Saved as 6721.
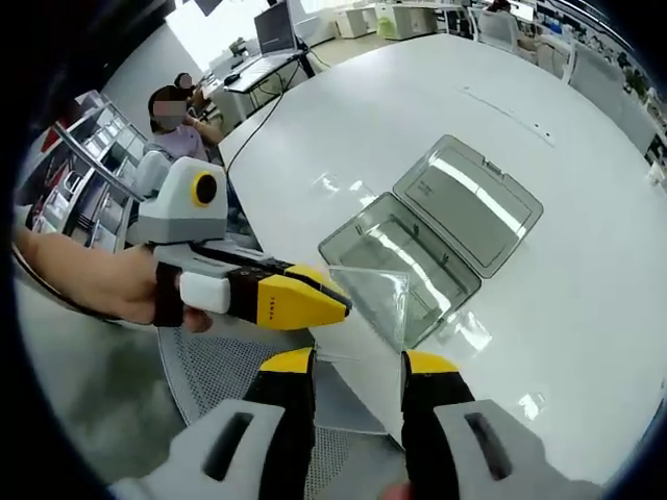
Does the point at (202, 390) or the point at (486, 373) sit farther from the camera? The point at (486, 373)
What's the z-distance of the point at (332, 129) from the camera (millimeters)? Around 420 mm
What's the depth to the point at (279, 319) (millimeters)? Around 110 mm
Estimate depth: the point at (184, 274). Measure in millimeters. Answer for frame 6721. Around 97 mm
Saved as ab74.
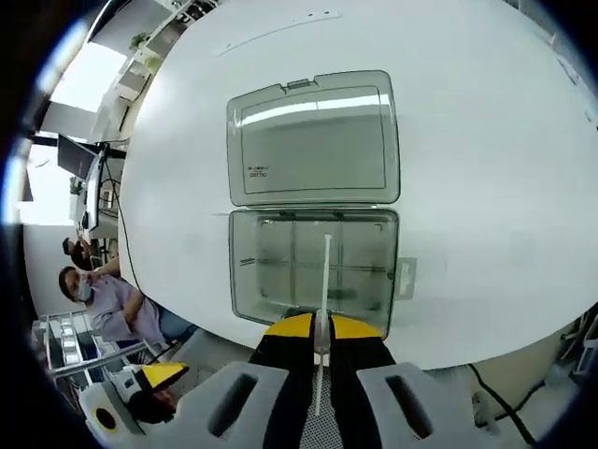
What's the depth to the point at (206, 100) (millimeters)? Around 279 mm
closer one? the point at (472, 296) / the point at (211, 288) The point at (472, 296)
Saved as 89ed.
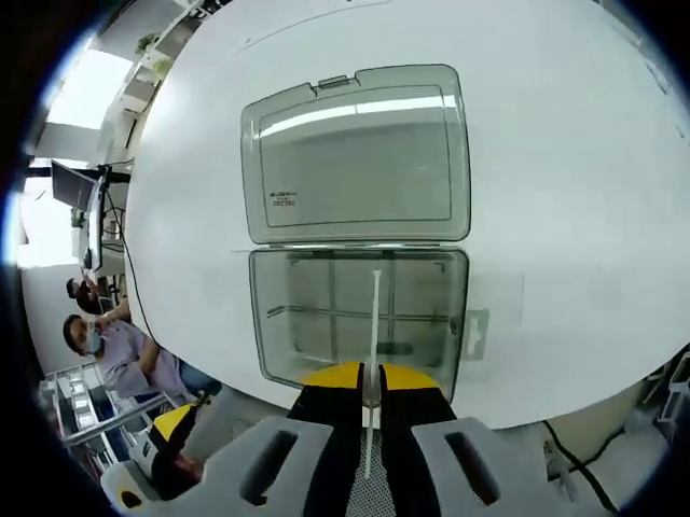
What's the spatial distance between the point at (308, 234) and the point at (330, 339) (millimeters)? Around 102 mm
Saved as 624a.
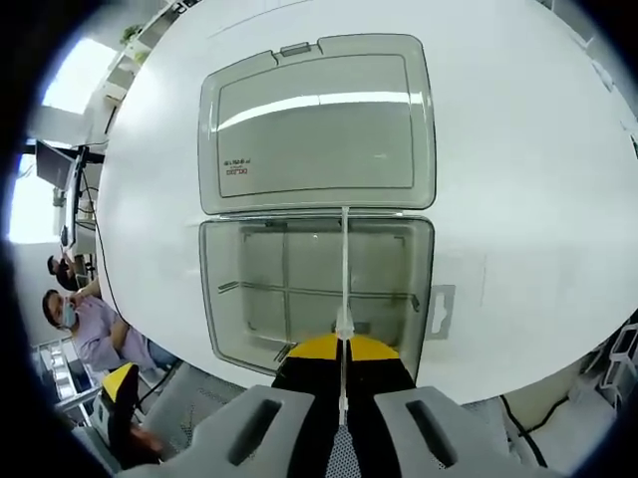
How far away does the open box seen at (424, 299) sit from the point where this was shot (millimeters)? Around 116 mm
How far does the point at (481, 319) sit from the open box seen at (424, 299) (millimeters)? Around 89 mm
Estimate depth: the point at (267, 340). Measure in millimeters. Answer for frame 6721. Around 269 mm
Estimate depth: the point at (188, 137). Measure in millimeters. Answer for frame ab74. Around 287 mm
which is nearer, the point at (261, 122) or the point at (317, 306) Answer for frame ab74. The point at (261, 122)
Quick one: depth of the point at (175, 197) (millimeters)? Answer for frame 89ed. Around 270 mm
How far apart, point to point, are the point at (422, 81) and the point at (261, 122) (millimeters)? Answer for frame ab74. Around 211 mm
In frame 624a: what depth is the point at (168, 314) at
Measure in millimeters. Around 213 mm
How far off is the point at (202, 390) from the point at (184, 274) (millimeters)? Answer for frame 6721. Around 159 mm
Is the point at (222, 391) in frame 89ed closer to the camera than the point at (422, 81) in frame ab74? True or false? False
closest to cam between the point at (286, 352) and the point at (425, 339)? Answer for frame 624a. The point at (425, 339)
